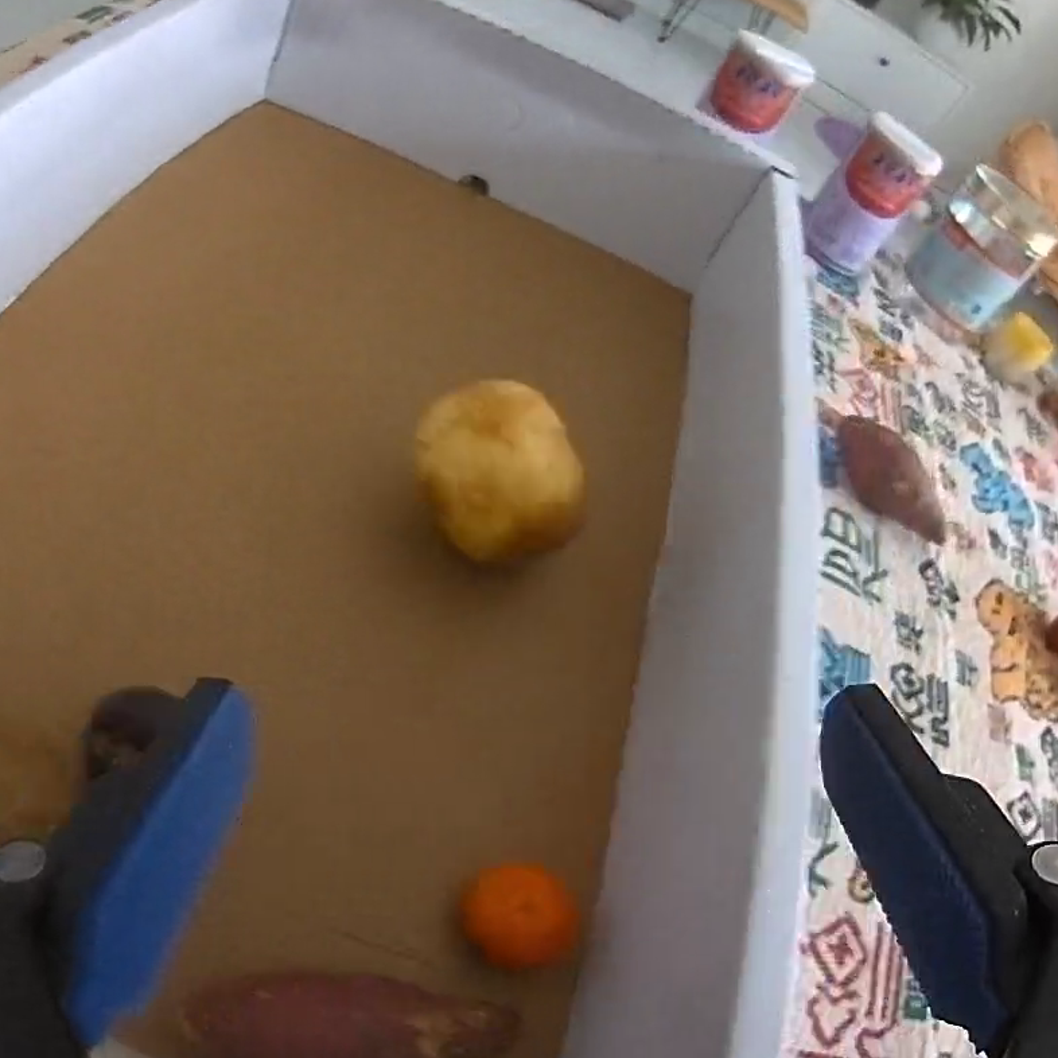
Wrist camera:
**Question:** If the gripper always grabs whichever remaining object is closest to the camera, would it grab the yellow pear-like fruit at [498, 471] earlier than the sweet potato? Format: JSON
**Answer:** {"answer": "no"}

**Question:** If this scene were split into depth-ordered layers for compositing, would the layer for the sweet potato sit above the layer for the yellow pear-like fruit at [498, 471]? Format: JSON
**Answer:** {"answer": "yes"}

